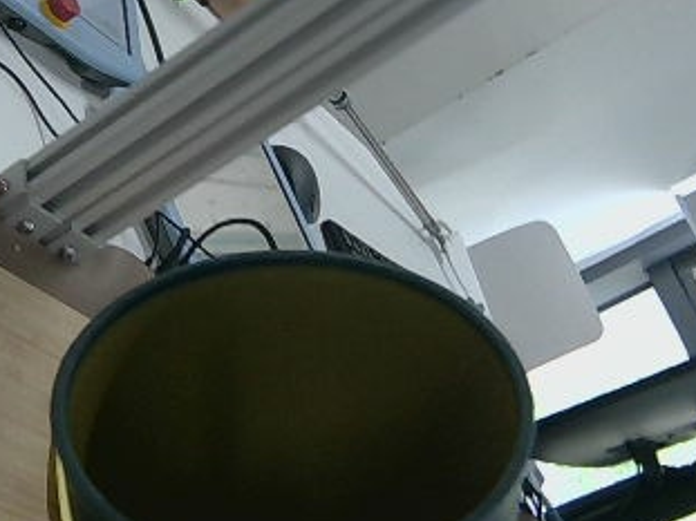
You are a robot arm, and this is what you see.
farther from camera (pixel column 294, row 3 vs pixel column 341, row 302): Pixel column 294, row 3.
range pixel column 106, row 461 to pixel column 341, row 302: 5 cm.
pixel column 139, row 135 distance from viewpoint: 53 cm.
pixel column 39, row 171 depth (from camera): 55 cm.
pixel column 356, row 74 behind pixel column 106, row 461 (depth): 35 cm.
